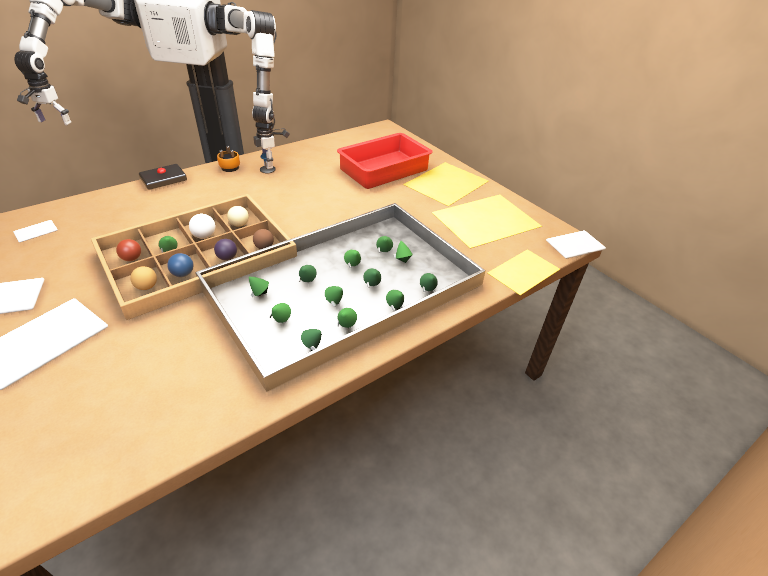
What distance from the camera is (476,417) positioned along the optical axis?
207.3 centimetres

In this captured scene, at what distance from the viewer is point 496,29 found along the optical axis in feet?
9.422

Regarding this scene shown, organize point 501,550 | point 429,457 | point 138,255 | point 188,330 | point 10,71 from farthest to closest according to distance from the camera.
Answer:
1. point 10,71
2. point 429,457
3. point 501,550
4. point 138,255
5. point 188,330

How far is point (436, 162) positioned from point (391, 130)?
397 mm

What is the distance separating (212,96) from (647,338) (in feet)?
8.484

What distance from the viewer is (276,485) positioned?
1807 millimetres

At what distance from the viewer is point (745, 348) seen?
2.362 meters

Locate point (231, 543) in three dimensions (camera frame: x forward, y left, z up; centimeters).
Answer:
(164.6, 53.2, -89.1)

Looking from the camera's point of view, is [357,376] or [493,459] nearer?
[357,376]

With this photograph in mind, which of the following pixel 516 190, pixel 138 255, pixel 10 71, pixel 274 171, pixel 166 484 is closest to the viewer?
pixel 166 484

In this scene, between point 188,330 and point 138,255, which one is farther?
point 138,255

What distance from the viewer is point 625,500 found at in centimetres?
182.1

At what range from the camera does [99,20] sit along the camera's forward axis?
8.275 ft

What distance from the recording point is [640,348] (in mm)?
2424

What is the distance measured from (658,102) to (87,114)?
120.98 inches

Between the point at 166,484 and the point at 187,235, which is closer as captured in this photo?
the point at 166,484

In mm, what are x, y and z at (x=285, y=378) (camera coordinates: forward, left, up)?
(1205, 251, -231)

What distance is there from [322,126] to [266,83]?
192.1 centimetres

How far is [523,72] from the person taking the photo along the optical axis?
2.827 metres

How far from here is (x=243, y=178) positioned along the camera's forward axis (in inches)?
78.71

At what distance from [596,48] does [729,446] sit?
6.521 feet

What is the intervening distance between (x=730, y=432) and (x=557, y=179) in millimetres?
1610

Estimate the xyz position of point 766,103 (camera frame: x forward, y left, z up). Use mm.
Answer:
(1944, -1574, 759)
